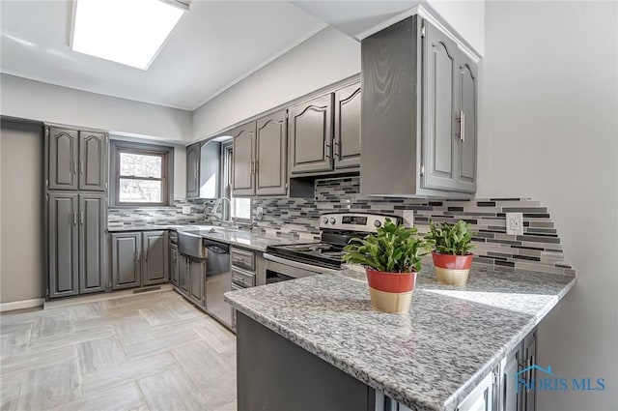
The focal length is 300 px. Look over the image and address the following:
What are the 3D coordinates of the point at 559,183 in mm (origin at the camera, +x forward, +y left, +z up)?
(1417, -1196, 106)

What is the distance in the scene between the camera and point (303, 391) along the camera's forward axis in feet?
2.67

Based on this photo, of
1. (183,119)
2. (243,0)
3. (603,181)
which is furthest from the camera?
(183,119)

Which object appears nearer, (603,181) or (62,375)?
(603,181)

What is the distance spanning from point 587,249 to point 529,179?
40 cm

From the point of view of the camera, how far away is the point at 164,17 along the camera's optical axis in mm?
2188

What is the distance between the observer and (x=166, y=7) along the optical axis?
2.06 meters

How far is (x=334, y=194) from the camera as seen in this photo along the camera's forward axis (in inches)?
100

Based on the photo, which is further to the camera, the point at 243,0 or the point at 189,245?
the point at 189,245

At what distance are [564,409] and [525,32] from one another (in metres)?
1.85

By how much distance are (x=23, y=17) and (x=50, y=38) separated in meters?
0.26

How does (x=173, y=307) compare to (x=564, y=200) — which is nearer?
(x=564, y=200)

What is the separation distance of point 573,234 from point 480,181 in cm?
49

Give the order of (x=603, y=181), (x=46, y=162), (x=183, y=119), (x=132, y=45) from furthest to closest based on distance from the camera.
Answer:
(x=183, y=119) → (x=46, y=162) → (x=132, y=45) → (x=603, y=181)

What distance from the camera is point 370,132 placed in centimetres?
153

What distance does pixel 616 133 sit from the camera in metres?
1.26

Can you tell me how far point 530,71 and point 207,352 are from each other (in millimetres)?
2855

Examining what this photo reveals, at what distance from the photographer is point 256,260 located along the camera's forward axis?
2.41m

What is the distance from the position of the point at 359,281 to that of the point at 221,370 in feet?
4.90

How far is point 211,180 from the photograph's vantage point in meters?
4.35

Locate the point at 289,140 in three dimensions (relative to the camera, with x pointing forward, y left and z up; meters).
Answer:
(2.55, 0.17, 0.55)

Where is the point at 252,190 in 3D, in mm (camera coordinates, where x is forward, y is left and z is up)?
(2980, 567, 155)

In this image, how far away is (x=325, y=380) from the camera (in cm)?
75
